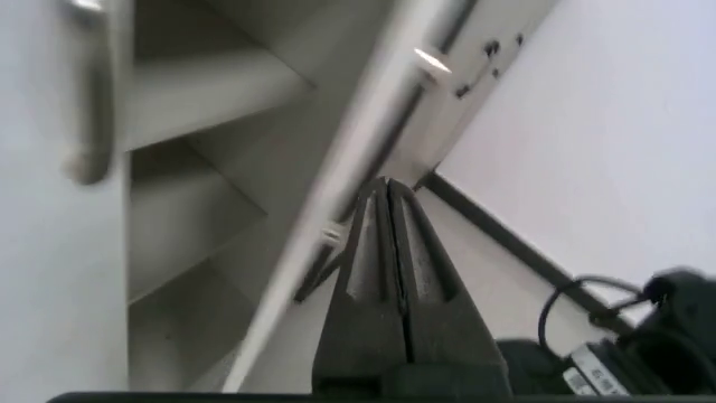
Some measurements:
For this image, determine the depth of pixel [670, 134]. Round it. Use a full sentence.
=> The range from the camera to pixel [670, 134] is 75 cm.
